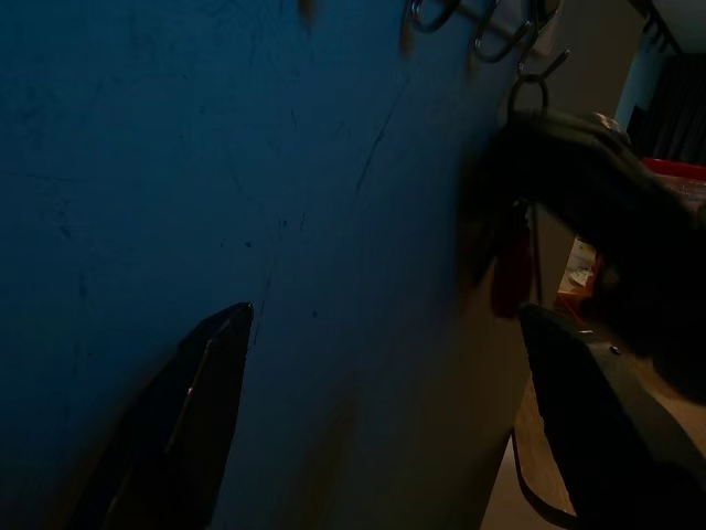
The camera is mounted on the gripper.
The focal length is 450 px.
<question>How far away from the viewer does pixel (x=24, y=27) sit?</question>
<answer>around 7.4 cm</answer>
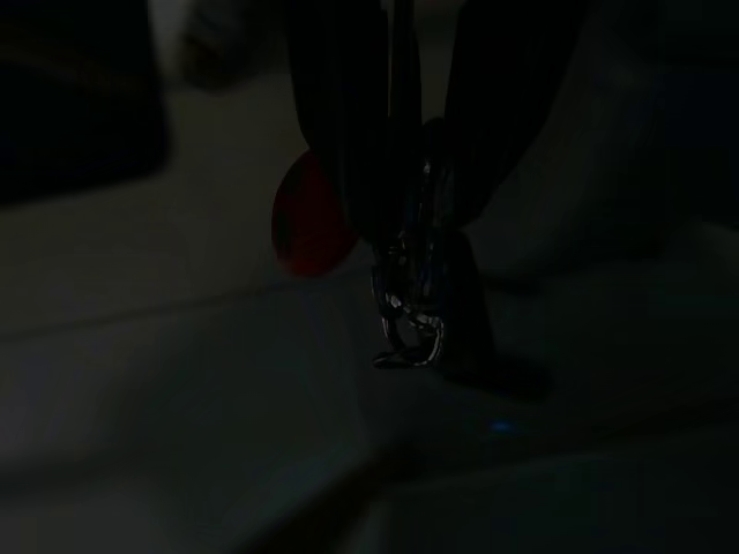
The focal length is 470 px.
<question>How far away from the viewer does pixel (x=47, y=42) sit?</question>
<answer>around 5.6 cm</answer>
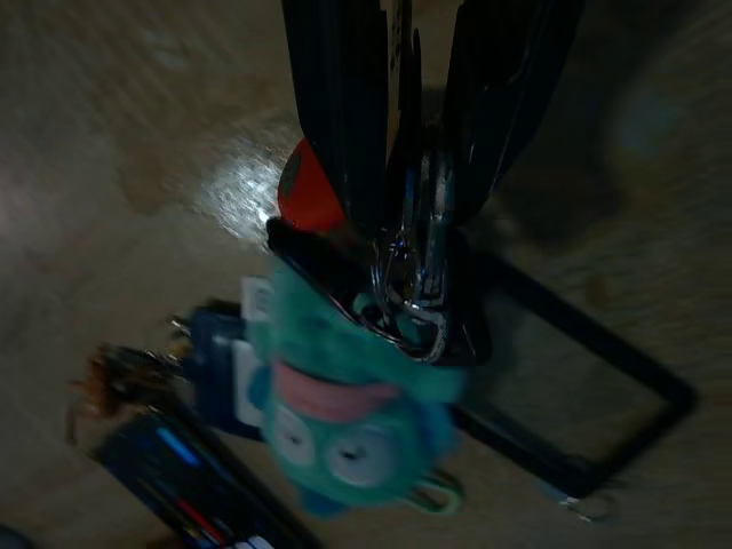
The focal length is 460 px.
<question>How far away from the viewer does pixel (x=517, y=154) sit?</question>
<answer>around 7.7 cm</answer>
